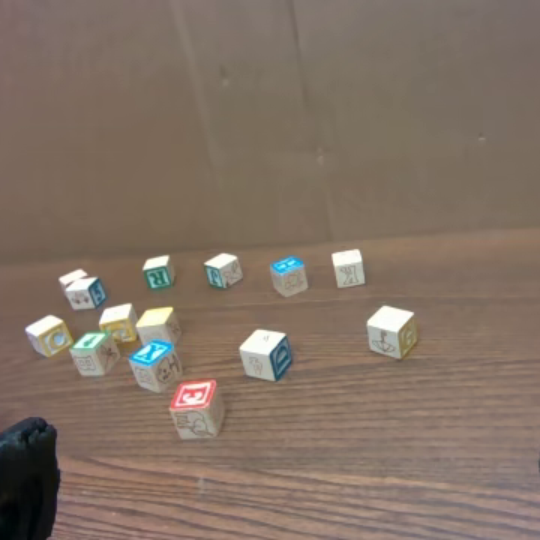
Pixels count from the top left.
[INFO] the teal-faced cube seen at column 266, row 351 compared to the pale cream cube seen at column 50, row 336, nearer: the teal-faced cube
